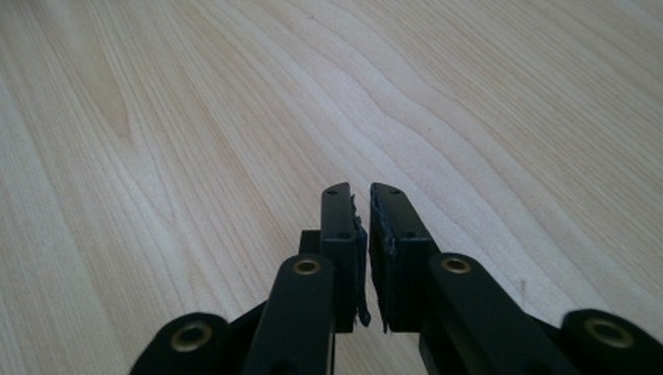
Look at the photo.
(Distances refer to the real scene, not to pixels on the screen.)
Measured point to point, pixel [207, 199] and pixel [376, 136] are eight centimetres apart.
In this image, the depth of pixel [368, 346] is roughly thirteen centimetres.
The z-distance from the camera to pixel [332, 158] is fifteen centimetres.
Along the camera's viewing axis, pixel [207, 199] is fifteen centimetres out.
